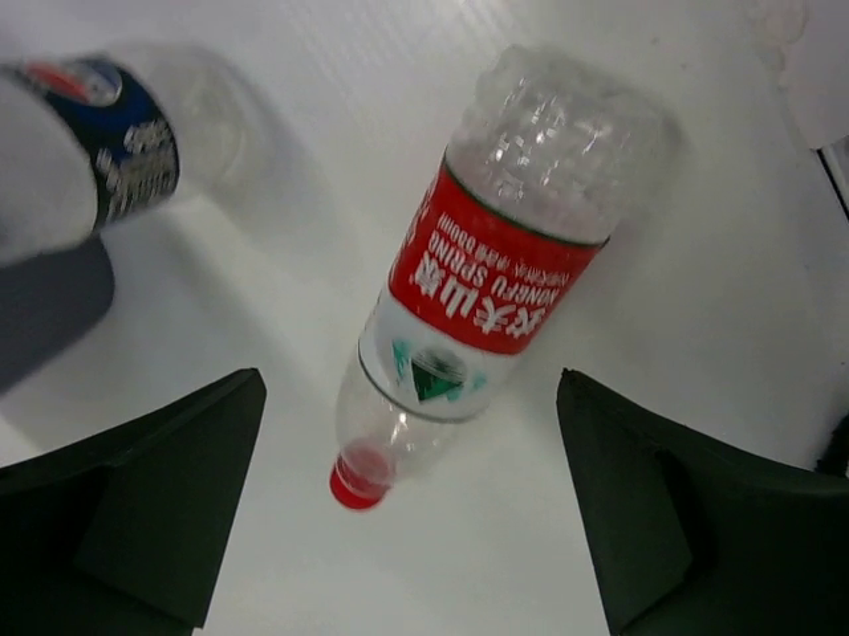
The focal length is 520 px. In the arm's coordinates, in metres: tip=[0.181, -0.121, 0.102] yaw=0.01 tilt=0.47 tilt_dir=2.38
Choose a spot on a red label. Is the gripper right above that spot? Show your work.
Red label: at (484, 278)
Going straight down, the gripper lands at: (444, 321)
Offset right in the picture ≈ 0.013 m
Offset up in the picture ≈ 0.018 m
Picture right, in the arm's axes = (cos(yaw), sin(yaw)) = (cos(0.01), sin(0.01)) = (1.000, 0.010)
Picture up, in the arm's axes = (-sin(yaw), cos(yaw)) = (-0.010, 1.000)
Move = offset right × picture right + offset up × picture up = 0.013 × (1.000, 0.010) + 0.018 × (-0.010, 1.000) = (0.013, 0.018) m
New position = tip + move = (0.181, -0.121) + (0.013, 0.018) = (0.194, -0.103) m
Distance to move = √(0.013² + 0.018²) = 0.022 m
Lined up (within 0.02 m)? 0.022 ≥ 0.02, so no
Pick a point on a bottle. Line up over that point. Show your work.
Bottle: at (120, 129)
Going straight down, the gripper lands at: (444, 321)
Offset right in the picture ≈ -0.107 m
Offset up in the picture ≈ 0.060 m
Picture right, in the arm's axes = (cos(yaw), sin(yaw)) = (cos(0.01), sin(0.01)) = (1.000, 0.010)
Picture up, in the arm's axes = (-sin(yaw), cos(yaw)) = (-0.010, 1.000)
Move = offset right × picture right + offset up × picture up = -0.107 × (1.000, 0.010) + 0.060 × (-0.010, 1.000) = (-0.108, 0.059) m
New position = tip + move = (0.181, -0.121) + (-0.108, 0.059) = (0.073, -0.062) m
Distance to move = √((-0.108)² + 0.059²) = 0.123 m
Lined up to begin with (within 0.02 m)? 0.123 ≥ 0.02, so no
